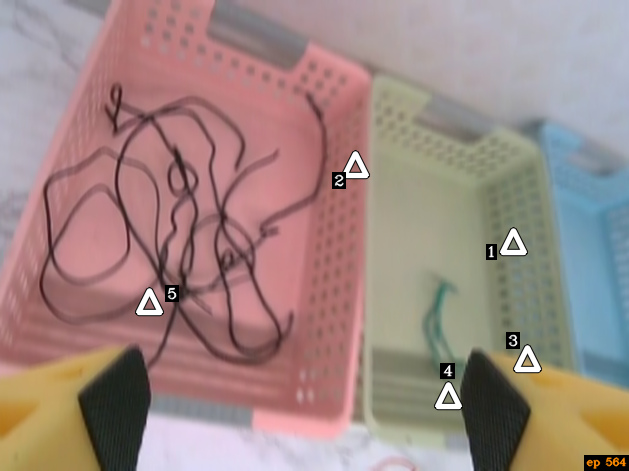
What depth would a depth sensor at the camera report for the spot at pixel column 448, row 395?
Roughly 435 mm
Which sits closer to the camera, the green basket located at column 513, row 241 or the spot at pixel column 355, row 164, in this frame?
The spot at pixel column 355, row 164
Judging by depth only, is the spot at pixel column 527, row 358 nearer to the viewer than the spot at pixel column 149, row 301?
No
